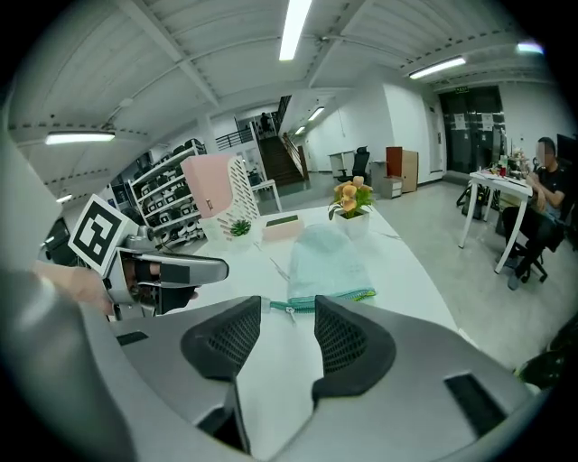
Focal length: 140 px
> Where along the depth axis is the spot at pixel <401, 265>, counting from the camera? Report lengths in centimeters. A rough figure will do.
21 centimeters
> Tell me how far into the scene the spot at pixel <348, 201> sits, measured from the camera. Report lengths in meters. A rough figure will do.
0.29 meters
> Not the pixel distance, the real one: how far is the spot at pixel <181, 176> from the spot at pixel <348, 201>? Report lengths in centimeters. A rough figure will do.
313 centimeters
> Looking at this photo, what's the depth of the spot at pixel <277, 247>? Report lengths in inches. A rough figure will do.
15 inches
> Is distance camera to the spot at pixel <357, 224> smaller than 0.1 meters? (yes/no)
No
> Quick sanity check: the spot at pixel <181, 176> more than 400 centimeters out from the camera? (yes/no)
No
